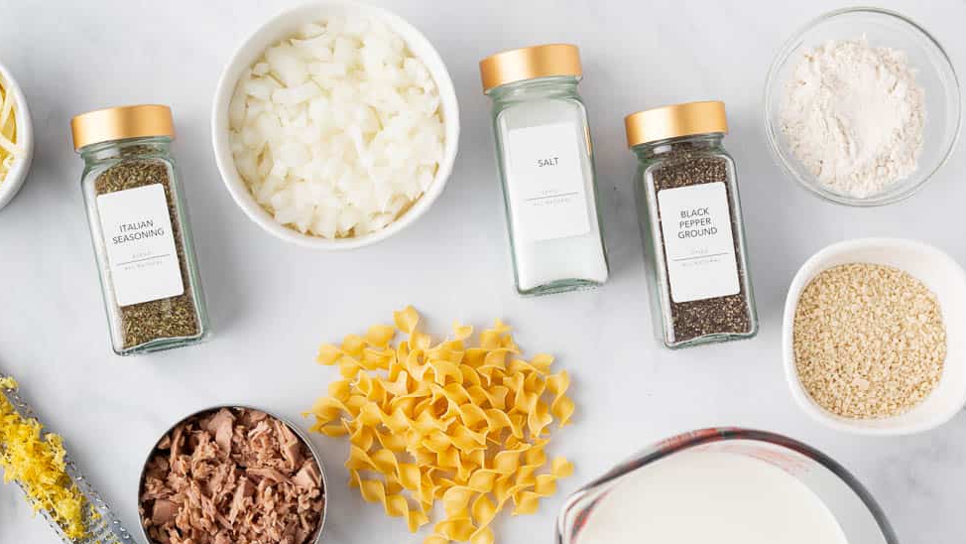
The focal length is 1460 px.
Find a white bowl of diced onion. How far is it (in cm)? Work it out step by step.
Position in the image: (344, 169)
Edges: (329, 2), (351, 247)
Span in the image = √((351 − 329)² + (247 − 2)²) = 246 px
Real span ≈ 11.4 cm
Distance = focal length × real span / span in the image = 1460 × 11.4 / 246 = 67.7 cm
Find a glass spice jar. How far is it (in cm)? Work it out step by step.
Position in the image: (139, 228)
Edges: (118, 109), (163, 347)
Span in the image = √((163 − 118)² + (347 − 109)²) = 242 px
Real span ≈ 11.2 cm
Distance = focal length × real span / span in the image = 1460 × 11.2 / 242 = 67.6 cm
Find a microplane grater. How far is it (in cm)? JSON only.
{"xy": [102, 520], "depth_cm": 70.1}
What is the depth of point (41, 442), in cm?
69.9
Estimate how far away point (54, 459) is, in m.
0.69
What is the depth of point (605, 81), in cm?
70.7
